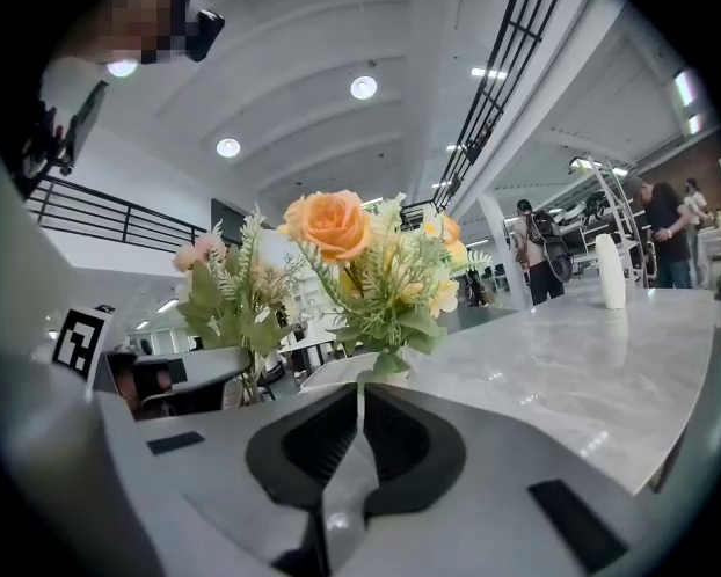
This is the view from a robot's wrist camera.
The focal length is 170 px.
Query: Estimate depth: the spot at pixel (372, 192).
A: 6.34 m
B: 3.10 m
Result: A
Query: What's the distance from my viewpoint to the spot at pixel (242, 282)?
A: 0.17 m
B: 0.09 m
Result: A
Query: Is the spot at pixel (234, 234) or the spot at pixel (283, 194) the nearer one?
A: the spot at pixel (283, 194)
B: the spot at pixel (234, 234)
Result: B
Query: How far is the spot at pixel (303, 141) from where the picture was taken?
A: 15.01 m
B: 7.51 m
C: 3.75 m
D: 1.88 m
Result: C
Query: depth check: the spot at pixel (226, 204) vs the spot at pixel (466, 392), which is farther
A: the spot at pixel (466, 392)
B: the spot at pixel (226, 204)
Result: B
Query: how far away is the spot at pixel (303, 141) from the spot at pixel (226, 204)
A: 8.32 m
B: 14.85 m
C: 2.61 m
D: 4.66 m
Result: C
